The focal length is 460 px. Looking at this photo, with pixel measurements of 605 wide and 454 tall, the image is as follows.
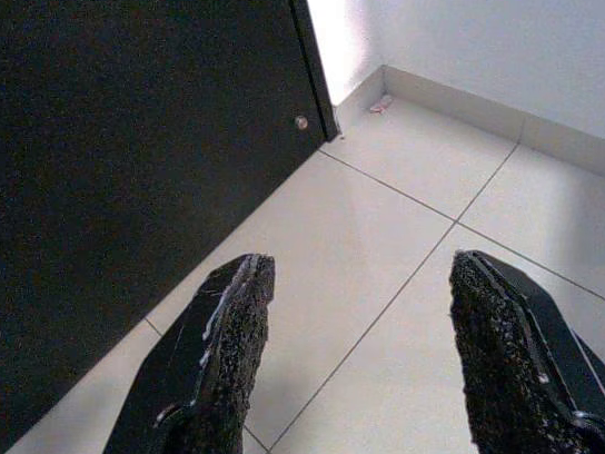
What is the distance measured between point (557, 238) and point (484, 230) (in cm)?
13.8

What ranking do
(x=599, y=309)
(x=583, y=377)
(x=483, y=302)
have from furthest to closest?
1. (x=599, y=309)
2. (x=483, y=302)
3. (x=583, y=377)

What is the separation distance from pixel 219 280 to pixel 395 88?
117.5 cm

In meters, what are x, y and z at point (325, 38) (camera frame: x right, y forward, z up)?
(0.050, 0.979, 0.420)

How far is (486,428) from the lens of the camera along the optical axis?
3.26 inches

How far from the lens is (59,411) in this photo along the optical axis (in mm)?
919

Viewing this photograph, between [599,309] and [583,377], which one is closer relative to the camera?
[583,377]

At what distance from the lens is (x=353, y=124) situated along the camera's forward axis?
118.1 centimetres

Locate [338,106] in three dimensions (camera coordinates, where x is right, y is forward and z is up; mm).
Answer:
(90, 1120, 307)

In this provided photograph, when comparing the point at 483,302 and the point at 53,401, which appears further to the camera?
the point at 53,401

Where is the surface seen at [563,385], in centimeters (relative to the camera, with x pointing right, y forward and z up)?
(3.8, 6.6, -2.3)

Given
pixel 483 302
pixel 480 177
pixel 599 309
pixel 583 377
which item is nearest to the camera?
pixel 583 377

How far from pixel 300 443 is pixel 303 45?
0.768 metres

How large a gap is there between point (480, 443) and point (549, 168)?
3.381 feet

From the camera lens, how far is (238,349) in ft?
0.280

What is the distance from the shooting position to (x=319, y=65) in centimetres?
98.7

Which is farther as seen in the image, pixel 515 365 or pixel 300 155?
pixel 300 155

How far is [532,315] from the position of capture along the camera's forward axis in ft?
0.251

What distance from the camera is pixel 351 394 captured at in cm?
81.6

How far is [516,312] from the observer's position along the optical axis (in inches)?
3.11

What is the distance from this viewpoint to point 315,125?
1094 mm

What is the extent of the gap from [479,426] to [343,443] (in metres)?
0.768

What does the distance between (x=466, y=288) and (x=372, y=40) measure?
3.610 ft
